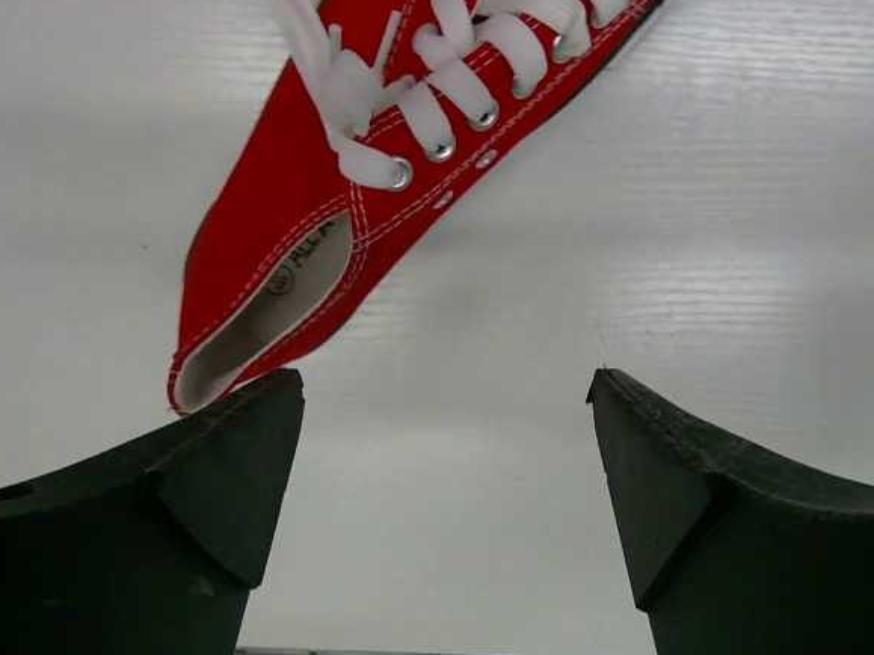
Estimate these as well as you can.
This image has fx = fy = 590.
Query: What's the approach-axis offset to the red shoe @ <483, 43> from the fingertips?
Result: 3.0 in
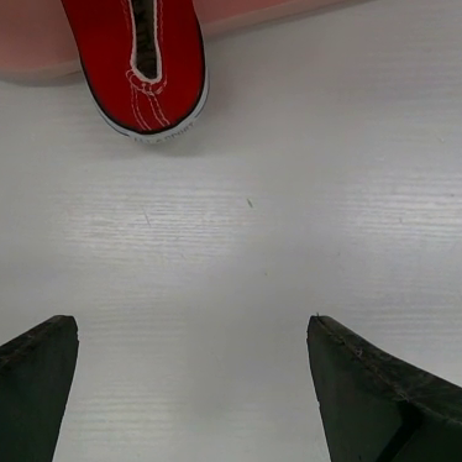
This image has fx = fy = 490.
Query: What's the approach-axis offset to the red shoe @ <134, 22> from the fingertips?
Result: 5.5 in
